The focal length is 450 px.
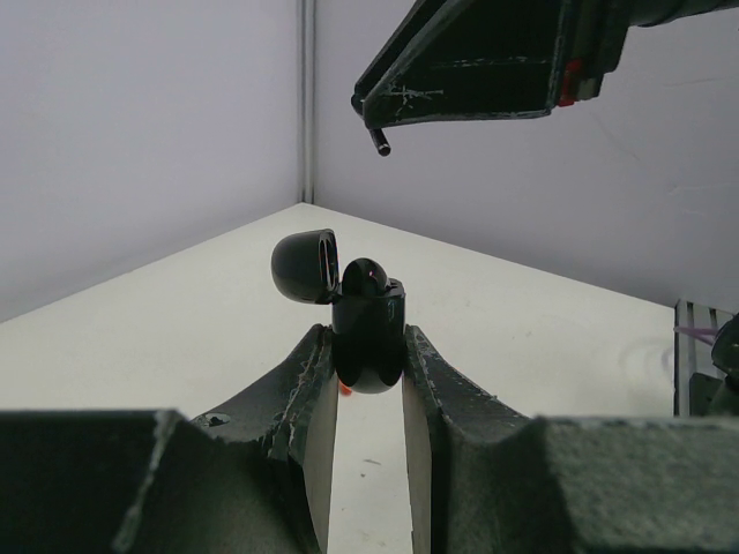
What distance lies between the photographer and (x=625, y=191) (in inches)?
26.81

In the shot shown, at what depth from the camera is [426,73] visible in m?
0.188

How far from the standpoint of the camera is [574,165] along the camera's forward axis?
2.305 ft

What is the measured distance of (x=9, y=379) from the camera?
0.451 m

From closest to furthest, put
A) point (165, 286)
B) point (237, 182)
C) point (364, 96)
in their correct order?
point (364, 96) → point (165, 286) → point (237, 182)

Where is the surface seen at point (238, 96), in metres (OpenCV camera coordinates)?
(-0.221, -0.311, 0.757)

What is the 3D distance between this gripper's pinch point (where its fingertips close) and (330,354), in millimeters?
33

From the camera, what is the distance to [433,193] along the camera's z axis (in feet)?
2.760

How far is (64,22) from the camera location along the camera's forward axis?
1.682 ft

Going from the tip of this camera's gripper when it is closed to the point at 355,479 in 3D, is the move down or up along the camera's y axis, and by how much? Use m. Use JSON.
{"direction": "down", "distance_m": 0.148}

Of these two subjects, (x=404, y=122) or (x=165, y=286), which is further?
(x=165, y=286)

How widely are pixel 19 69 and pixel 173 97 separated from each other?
0.196 m

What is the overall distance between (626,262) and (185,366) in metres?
0.662

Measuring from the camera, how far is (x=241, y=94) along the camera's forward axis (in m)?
0.762

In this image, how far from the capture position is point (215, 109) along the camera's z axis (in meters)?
0.726

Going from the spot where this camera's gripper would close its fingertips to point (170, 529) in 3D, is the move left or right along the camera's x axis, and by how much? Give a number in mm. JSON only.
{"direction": "left", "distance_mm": 16}

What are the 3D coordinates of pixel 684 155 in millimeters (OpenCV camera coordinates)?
(440, -177, 628)

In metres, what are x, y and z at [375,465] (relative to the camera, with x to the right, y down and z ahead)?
(0.005, 0.160, 0.392)

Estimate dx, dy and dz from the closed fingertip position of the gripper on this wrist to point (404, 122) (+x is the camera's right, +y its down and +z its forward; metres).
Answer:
(0.015, -0.089, 0.052)

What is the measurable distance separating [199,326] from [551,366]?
0.425 m

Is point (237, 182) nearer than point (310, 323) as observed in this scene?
No

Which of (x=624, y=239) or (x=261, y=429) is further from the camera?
(x=624, y=239)

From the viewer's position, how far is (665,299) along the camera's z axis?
708 millimetres

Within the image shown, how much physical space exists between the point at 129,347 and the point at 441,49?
1.548ft

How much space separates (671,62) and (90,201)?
797 mm

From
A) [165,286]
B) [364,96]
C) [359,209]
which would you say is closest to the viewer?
[364,96]
